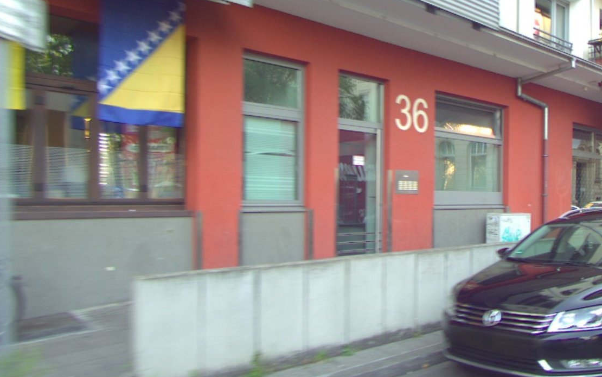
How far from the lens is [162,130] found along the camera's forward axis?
7.47 meters

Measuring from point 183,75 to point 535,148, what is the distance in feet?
26.0

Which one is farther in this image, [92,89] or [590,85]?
[590,85]

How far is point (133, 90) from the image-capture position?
6.30m

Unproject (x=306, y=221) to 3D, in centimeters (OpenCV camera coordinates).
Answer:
(10, 47, 795)

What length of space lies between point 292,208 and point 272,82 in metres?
2.25

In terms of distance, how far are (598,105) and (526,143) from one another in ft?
12.0

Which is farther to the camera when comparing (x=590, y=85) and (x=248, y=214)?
(x=590, y=85)

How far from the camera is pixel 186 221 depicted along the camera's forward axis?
6933 mm

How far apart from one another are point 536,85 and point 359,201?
487 cm

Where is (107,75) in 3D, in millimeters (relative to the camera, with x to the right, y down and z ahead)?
(-2036, -1151, 6094)

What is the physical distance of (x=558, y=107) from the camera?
12.0 meters

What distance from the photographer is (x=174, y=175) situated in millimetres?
7314

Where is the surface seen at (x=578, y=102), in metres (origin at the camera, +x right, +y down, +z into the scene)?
(6.83, -2.06, 12.57)

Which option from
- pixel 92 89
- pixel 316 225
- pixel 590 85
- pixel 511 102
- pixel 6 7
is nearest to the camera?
pixel 6 7

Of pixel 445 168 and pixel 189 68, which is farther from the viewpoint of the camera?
pixel 445 168

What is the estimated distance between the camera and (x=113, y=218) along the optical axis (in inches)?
253

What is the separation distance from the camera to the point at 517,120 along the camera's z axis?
1105 cm

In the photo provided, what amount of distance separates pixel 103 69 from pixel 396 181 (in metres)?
4.73

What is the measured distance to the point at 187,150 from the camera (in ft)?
23.5

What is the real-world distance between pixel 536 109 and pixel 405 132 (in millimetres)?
4342

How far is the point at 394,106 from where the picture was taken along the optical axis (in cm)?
885

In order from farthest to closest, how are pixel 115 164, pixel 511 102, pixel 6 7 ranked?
pixel 511 102, pixel 115 164, pixel 6 7
